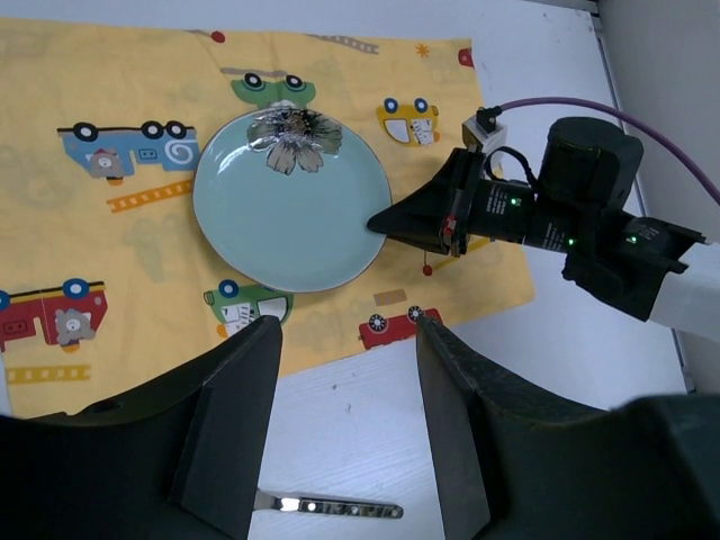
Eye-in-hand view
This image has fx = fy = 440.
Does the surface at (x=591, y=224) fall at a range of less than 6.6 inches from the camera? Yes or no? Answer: No.
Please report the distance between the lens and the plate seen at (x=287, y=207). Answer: 17.9 inches.
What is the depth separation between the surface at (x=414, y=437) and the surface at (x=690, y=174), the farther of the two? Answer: 8.3 inches.
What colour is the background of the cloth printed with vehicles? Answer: Yellow
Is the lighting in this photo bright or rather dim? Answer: The lighting is rather dim.
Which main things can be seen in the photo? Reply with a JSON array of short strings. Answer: ["plate", "cloth printed with cartoon vehicles", "metal utensil partly hidden by the gripper", "robot arm", "gripper fingers", "table"]
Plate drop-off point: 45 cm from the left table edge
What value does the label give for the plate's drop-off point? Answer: The label gives 45 cm from the left table edge.
